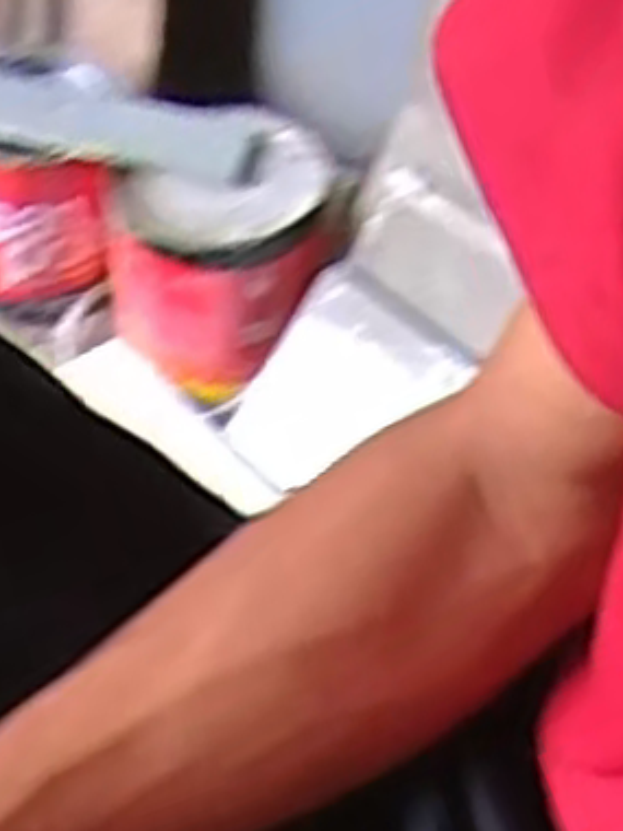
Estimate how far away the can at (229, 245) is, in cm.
113.0
